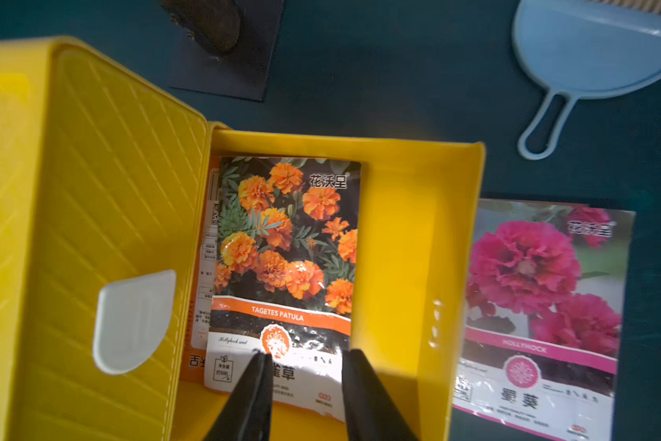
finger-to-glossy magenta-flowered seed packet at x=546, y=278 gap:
23.4 cm.
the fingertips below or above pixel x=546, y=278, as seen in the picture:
Below.
